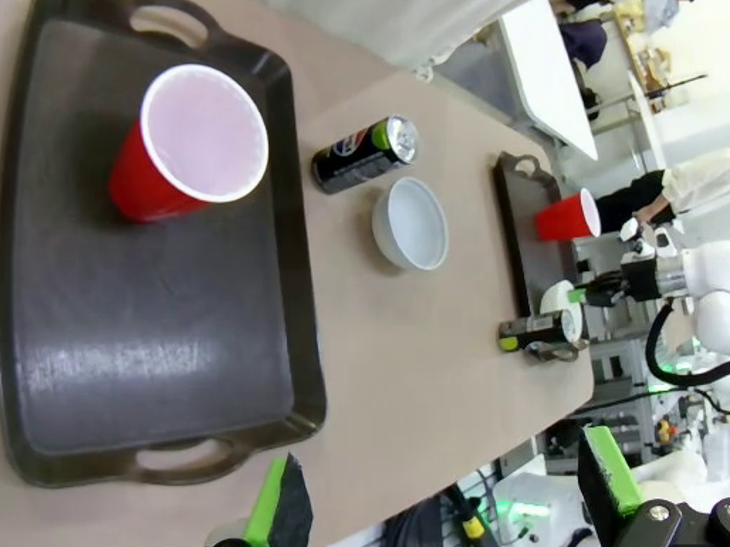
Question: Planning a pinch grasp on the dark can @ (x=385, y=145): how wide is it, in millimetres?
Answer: approximately 48 millimetres

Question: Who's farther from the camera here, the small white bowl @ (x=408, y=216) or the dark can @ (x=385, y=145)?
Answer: the small white bowl

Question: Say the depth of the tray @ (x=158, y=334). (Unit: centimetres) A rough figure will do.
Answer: approximately 36 centimetres

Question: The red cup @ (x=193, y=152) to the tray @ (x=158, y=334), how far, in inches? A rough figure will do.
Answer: approximately 6 inches

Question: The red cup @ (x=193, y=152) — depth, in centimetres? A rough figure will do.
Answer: approximately 37 centimetres

